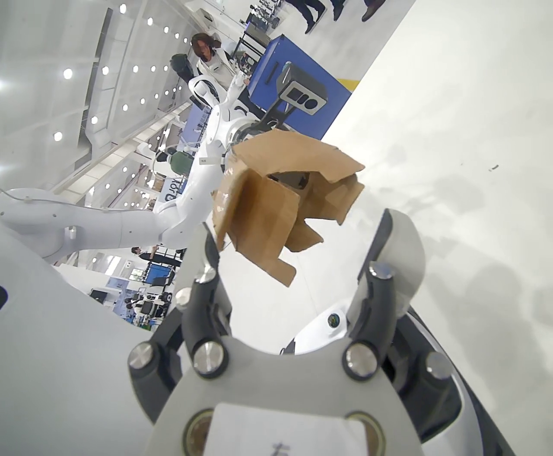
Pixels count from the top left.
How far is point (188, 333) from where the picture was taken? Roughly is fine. Its depth is about 0.07 meters.
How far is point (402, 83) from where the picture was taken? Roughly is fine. Its depth is about 0.47 meters.
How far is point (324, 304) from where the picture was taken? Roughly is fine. Its depth is about 0.43 meters.
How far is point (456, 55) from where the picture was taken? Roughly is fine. Its depth is about 0.37 meters.
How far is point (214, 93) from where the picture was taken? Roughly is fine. Its depth is about 2.25 meters.
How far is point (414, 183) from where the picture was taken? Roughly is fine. Its depth is about 0.36 meters.
